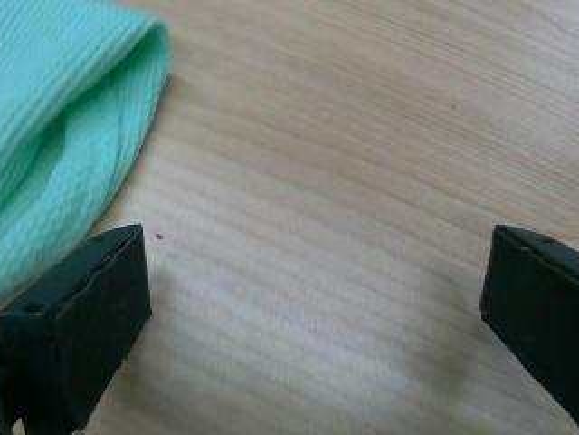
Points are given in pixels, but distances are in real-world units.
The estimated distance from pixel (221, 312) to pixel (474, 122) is 10.0cm.
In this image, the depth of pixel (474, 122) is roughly 12.9cm.
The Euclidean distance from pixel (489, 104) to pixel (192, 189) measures 10.1cm.
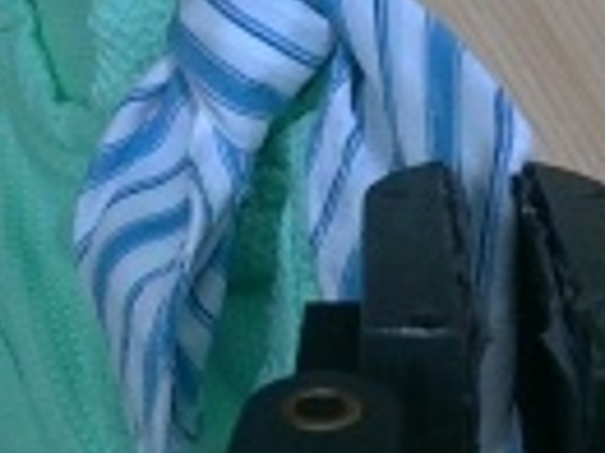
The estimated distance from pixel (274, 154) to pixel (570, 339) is 4.5cm.
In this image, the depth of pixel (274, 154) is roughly 11.1cm.
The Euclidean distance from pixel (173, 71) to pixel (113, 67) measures 4.1cm.
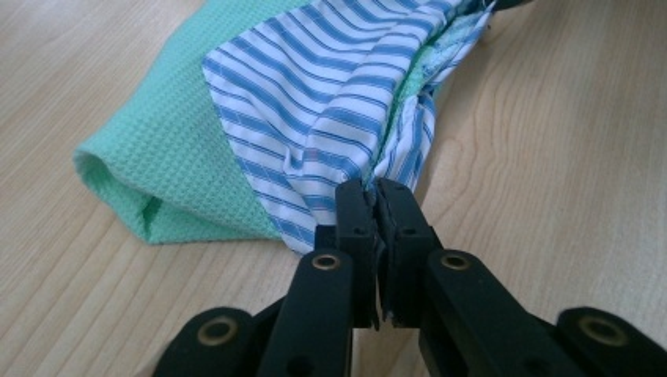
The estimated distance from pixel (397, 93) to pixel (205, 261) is 9.6cm.
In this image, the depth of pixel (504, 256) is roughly 12.1cm.
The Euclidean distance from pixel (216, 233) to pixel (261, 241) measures 1.8cm.
